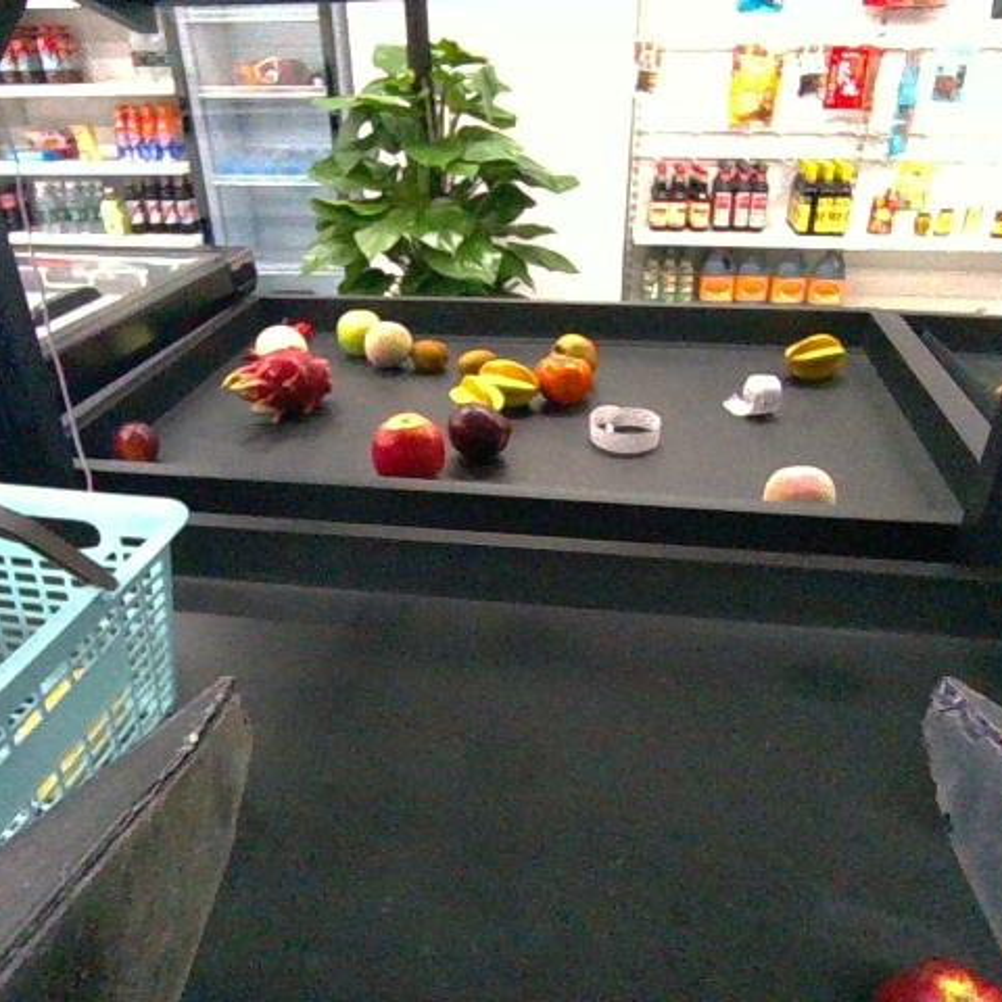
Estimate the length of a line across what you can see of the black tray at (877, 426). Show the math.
Real size ≈ 116.2 cm
Opposite edges: (106, 391), (963, 439)
Apparent size = √((963 − 106)² + (439 − 391)²) = 858 px
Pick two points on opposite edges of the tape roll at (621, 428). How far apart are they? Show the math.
Real size ≈ 9.7 cm
Opposite edges: (591, 430), (660, 430)
Apparent size = 660 − 591 = 69 px
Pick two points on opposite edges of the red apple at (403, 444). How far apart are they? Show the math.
Real size ≈ 9.3 cm
Opposite edges: (372, 444), (443, 444)
Apparent size = 443 − 372 = 71 px
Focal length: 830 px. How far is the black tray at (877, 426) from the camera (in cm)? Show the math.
Distance = focal length × real size / apparent size = 830 × 116.2 / 858 = 112.4 cm
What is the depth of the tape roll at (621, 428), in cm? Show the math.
Distance = focal length × real size / apparent size = 830 × 9.7 / 69 = 116.7 cm
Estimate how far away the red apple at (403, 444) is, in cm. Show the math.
Distance = focal length × real size / apparent size = 830 × 9.3 / 71 = 108.7 cm
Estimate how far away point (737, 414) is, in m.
1.24
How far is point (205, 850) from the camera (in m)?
0.09
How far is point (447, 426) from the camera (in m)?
1.16
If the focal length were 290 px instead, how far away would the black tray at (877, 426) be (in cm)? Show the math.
Distance = focal length × real size / apparent size = 290 × 116.2 / 858 = 39.3 cm
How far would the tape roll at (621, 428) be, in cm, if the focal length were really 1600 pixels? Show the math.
Distance = focal length × real size / apparent size = 1600 × 9.7 / 69 = 224.9 cm
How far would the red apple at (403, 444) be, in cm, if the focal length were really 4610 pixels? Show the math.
Distance = focal length × real size / apparent size = 4610 × 9.3 / 71 = 603.8 cm
